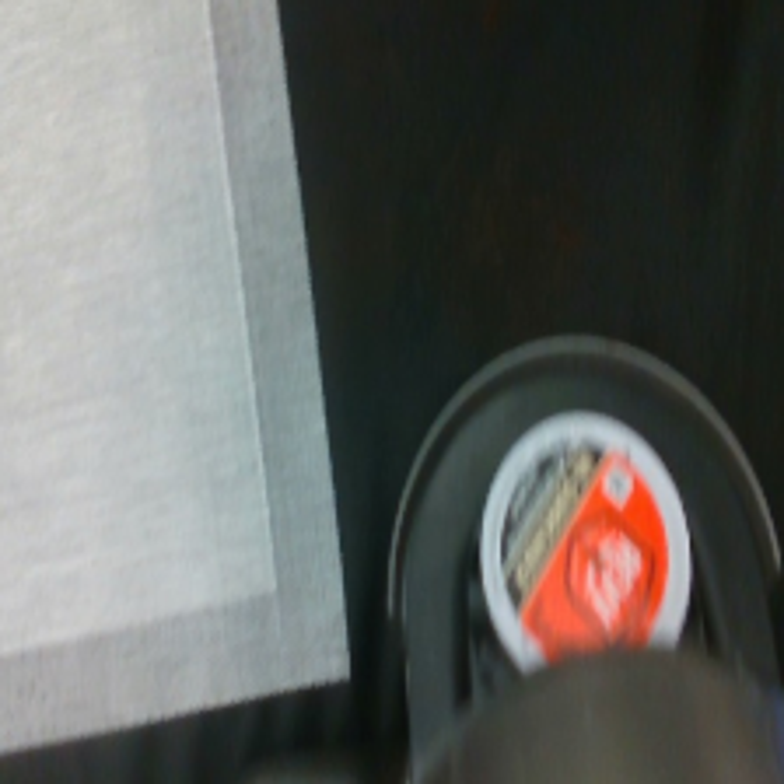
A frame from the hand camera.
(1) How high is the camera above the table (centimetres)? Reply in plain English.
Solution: It's 50.8 centimetres up.
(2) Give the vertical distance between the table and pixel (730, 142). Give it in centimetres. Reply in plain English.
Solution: It's 0.0 centimetres up.
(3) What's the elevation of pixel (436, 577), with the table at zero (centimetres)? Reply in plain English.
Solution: Its height is 2.1 centimetres.
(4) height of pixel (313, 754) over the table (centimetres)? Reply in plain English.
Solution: Its height is 2.0 centimetres.
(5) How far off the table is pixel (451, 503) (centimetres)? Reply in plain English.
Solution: It's 1.8 centimetres up.
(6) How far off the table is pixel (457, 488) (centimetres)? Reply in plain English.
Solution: It's 1.8 centimetres up.
